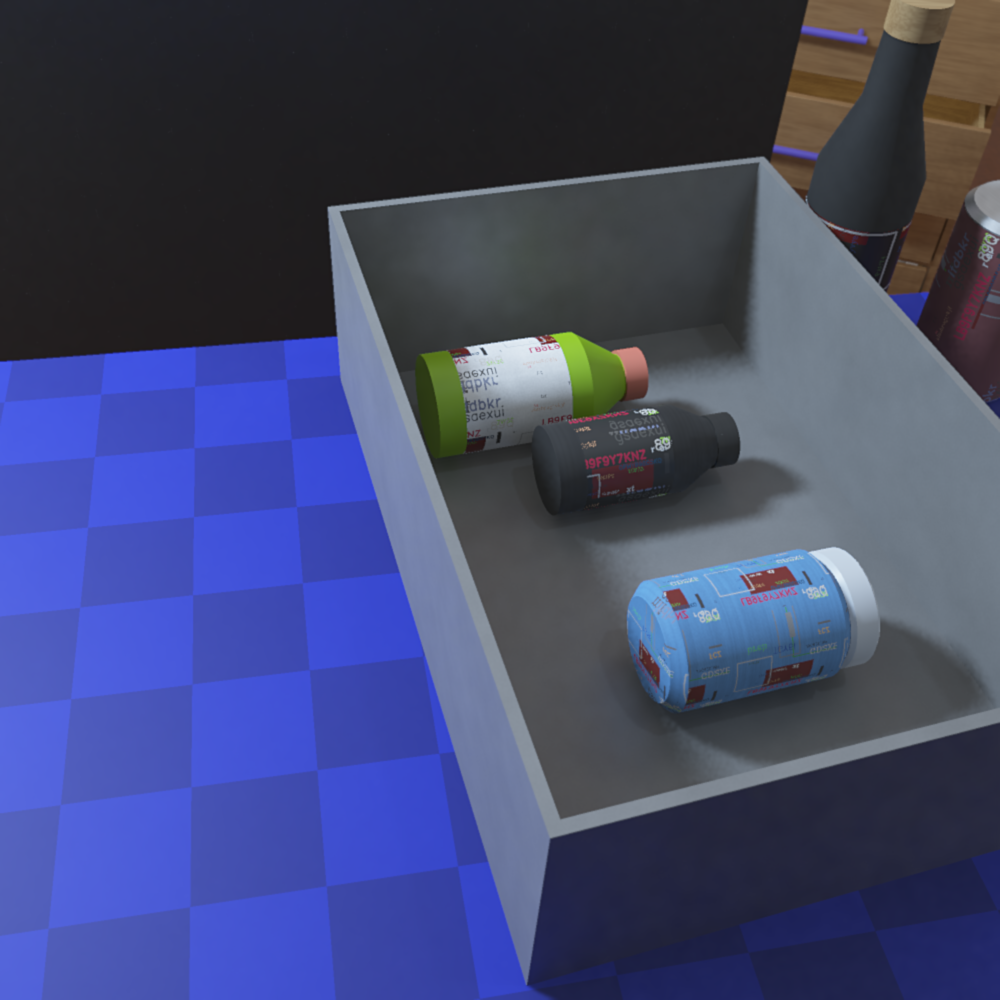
Prompt: Which is nearer to the camera, would you say: the spot at column 731, row 232 or the jar seen at column 751, row 627?
A. the spot at column 731, row 232
B. the jar seen at column 751, row 627
Response: B

Prompt: Taking depth into account, what's the distance between the bottle seen at column 628, row 455 and the jar seen at column 751, row 627?
A. 2.8 centimeters
B. 6.0 centimeters
C. 13.0 centimeters
D. 1.3 centimeters
Response: C

Prompt: Using depth, how far is the spot at column 776, row 882 from the spot at column 889, row 142?
A. 38.3 centimeters
B. 12.4 centimeters
C. 21.8 centimeters
Response: A

Prompt: Which is nearer in depth, the spot at column 776, row 882 or the spot at column 640, row 566?
A. the spot at column 640, row 566
B. the spot at column 776, row 882
Response: B

Prompt: Where along the depth axis is the bottle seen at column 628, row 455, counting from the camera?
A. 58.4 centimeters
B. 13.3 centimeters
C. 35.7 centimeters
D. 21.8 centimeters
Response: A

Prompt: Is it more than 93 centimeters from the camera to the spot at column 915, row 693?
A. Yes
B. No
Response: B

